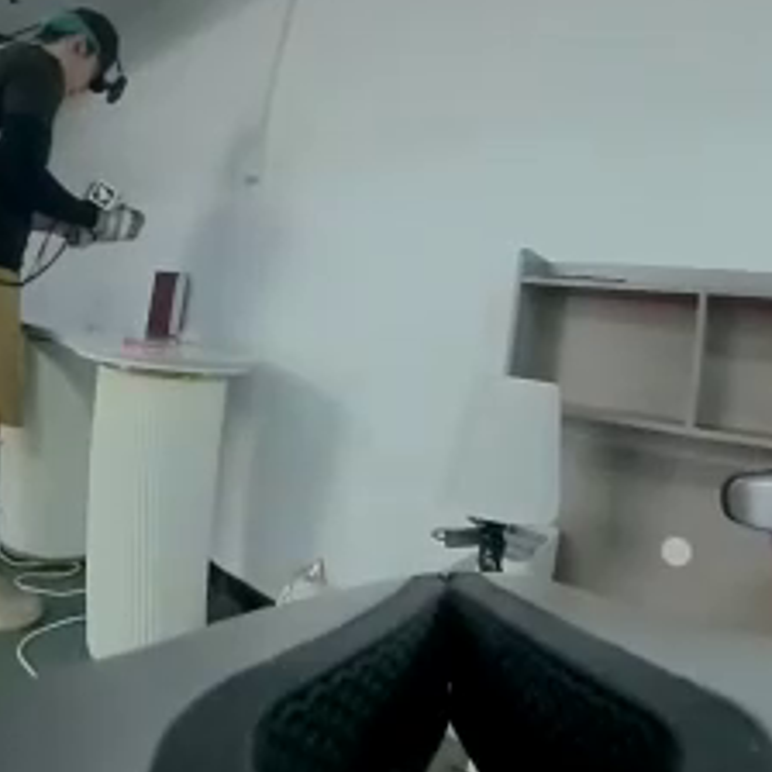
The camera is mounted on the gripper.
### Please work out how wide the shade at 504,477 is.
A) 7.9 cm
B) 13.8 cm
B

